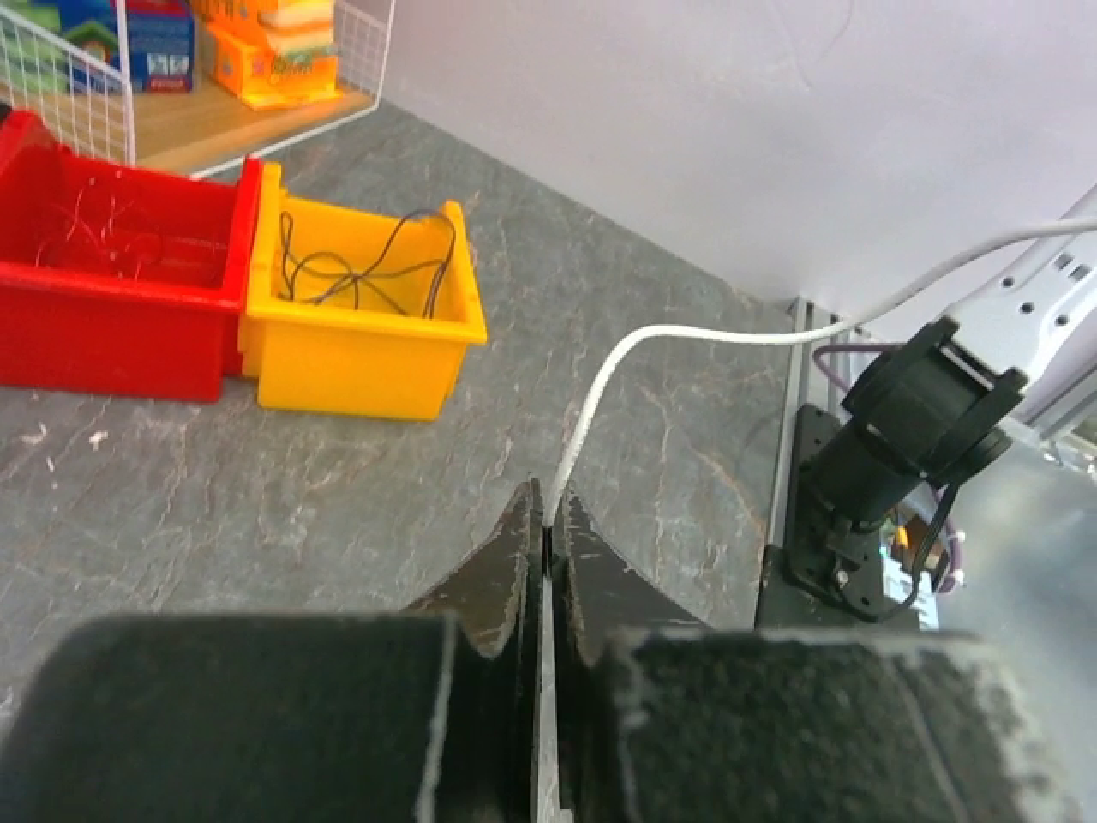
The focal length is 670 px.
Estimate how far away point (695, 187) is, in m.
0.69
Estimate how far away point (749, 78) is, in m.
0.63
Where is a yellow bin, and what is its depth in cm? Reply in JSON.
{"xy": [336, 359], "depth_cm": 35.3}
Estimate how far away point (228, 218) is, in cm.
43.3
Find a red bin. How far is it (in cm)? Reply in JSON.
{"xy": [124, 261], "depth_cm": 40.4}
